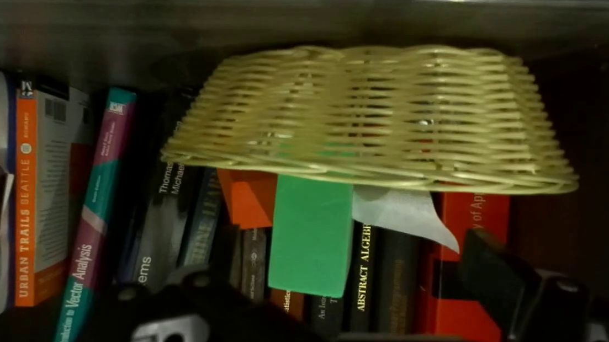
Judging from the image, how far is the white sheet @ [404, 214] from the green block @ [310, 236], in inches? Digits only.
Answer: 2.3
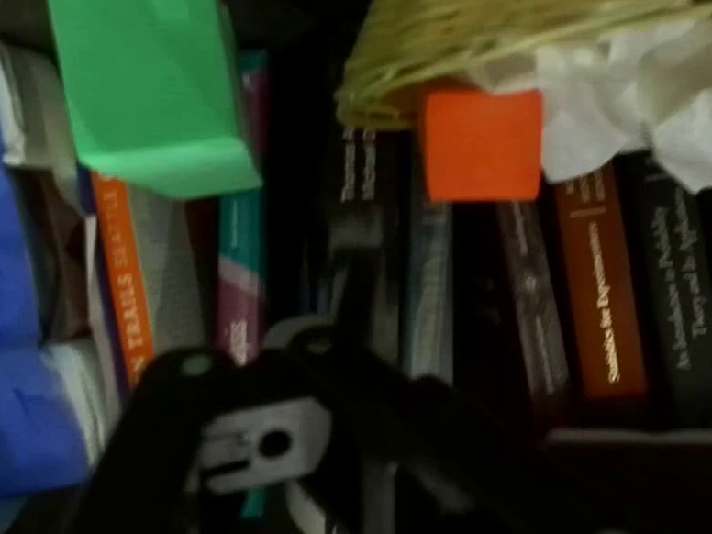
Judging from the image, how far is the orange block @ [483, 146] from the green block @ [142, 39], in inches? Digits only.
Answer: 3.9
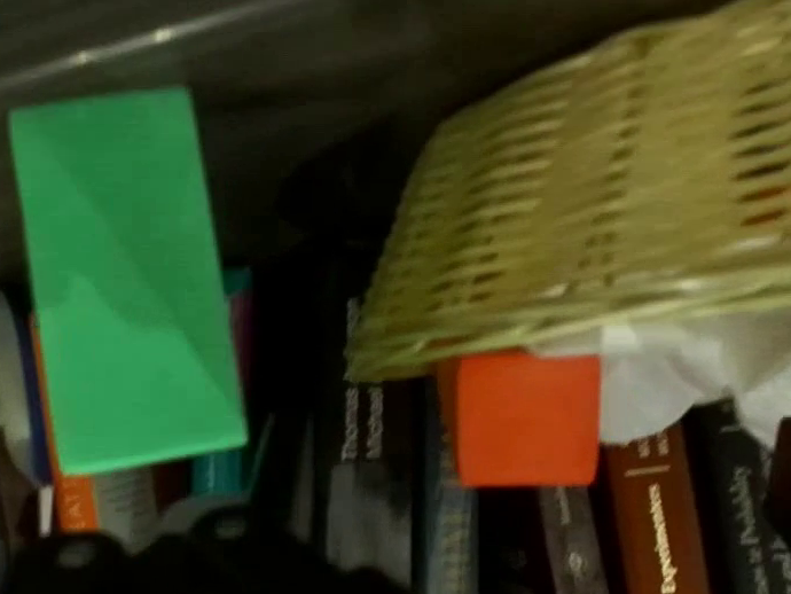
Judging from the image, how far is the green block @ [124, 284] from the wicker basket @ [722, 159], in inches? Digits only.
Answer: 4.7
